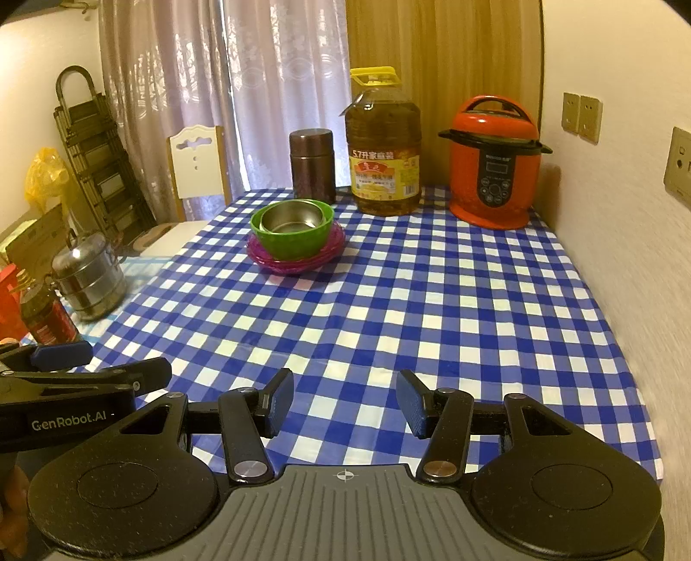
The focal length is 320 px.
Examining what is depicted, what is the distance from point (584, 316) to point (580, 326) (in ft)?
0.103

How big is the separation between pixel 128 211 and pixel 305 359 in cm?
237.7

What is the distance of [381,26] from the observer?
580 mm

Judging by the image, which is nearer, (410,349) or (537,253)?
(410,349)

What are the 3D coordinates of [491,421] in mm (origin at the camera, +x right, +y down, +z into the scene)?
(42, 35, 81)

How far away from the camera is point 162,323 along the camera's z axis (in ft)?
1.569

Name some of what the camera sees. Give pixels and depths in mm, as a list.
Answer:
- green bowl (298,244): 514 mm
- steel bowl (292,220): 588 mm
- blue-checked table (389,311): 475 mm

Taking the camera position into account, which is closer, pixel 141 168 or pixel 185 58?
pixel 185 58

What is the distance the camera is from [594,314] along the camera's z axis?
418mm

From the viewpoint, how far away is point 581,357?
1.180ft

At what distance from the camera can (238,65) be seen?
1354mm

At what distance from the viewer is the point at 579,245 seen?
20.56 inches

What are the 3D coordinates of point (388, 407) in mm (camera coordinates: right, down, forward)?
(48, 120, 344)

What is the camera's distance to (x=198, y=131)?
1.387 meters

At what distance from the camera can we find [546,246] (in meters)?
0.592

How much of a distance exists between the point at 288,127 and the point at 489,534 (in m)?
1.857

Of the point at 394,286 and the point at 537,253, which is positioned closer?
the point at 394,286

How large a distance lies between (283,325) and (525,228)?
22.71 inches
